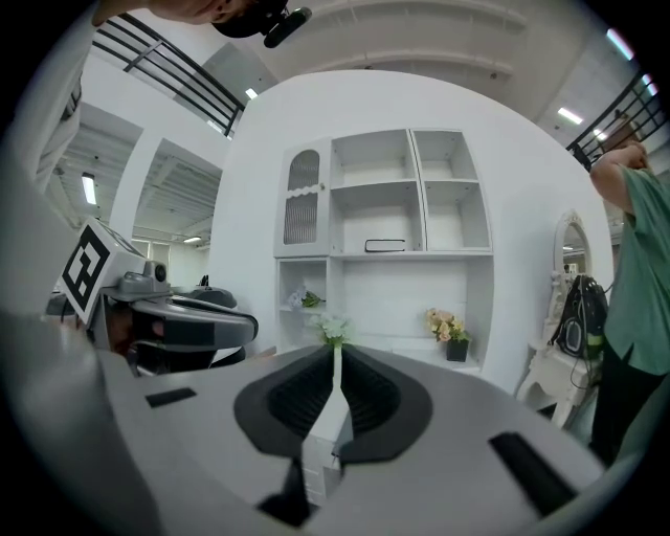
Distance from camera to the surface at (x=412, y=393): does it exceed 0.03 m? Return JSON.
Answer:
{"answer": true}
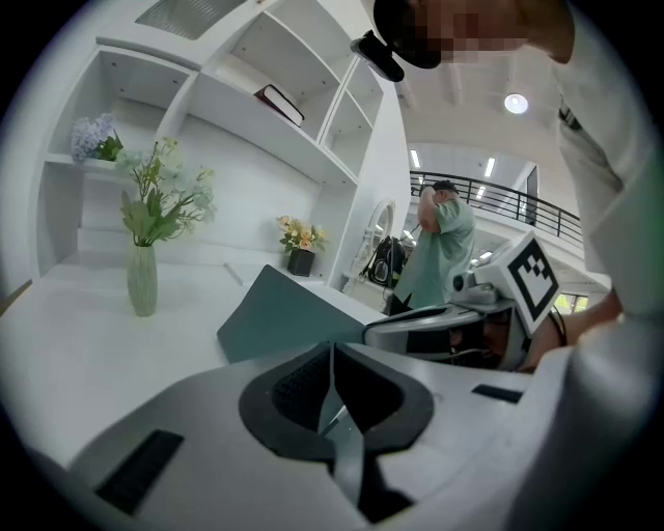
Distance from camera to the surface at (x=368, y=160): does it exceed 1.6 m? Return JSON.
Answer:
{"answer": false}
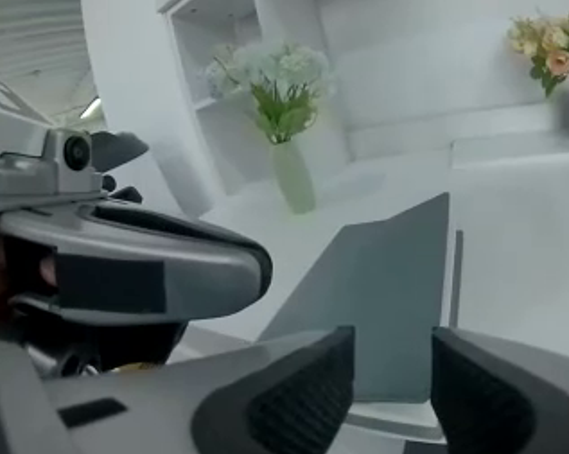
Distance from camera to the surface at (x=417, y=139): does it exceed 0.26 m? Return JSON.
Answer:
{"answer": true}
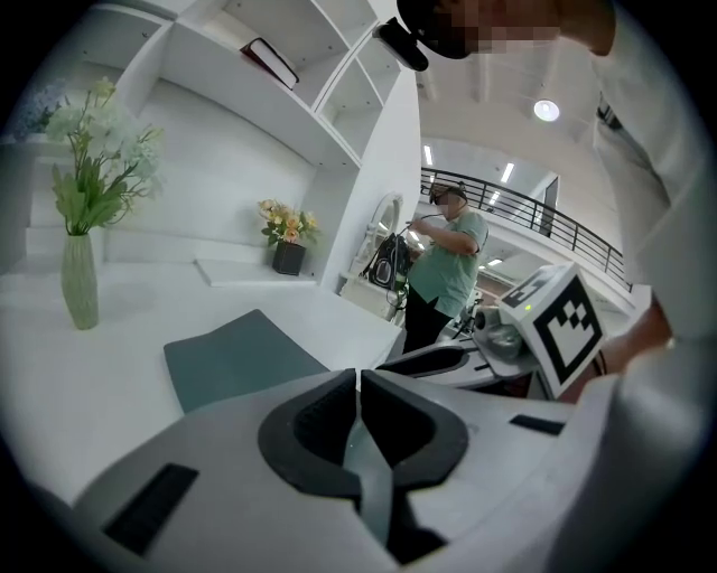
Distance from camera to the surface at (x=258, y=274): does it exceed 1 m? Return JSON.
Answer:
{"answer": false}
